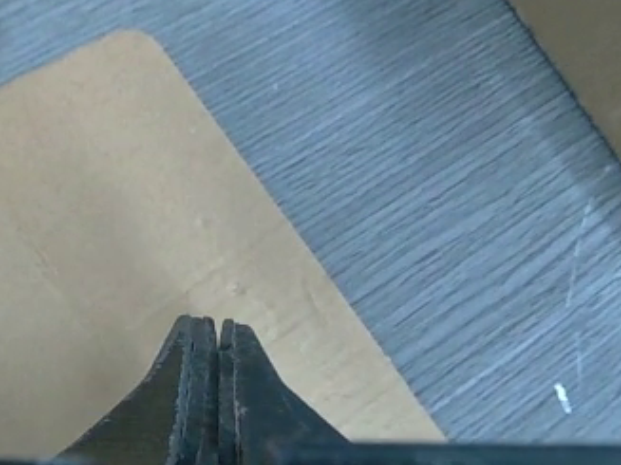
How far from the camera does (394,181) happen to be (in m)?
0.221

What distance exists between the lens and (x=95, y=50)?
205 mm

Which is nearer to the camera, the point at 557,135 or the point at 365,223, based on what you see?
the point at 365,223

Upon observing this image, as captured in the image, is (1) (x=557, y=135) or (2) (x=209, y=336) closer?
(2) (x=209, y=336)

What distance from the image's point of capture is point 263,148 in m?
0.212

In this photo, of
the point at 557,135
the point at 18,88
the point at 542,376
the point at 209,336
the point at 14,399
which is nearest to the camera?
the point at 209,336

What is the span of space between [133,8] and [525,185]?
0.419ft

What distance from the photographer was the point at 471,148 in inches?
9.13

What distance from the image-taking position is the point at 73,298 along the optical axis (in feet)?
0.609

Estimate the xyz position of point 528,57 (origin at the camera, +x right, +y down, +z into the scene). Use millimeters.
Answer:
(69, -56, 247)

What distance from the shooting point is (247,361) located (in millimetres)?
118

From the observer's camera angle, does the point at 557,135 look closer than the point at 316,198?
No

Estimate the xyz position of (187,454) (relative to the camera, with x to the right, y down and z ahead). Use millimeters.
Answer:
(-14, 25, 82)

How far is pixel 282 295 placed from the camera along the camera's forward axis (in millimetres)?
202

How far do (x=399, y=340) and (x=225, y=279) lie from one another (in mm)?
51

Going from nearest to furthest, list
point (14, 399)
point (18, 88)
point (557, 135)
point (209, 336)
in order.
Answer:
point (209, 336) → point (14, 399) → point (18, 88) → point (557, 135)

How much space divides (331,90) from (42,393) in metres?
0.118

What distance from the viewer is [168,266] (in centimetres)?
19.5

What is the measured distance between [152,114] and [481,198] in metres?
0.100

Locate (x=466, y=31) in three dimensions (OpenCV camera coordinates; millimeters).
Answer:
(48, -63, 243)

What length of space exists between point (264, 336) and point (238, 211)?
3.5 cm

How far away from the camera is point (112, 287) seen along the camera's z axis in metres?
0.189

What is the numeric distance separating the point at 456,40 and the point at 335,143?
0.183 ft
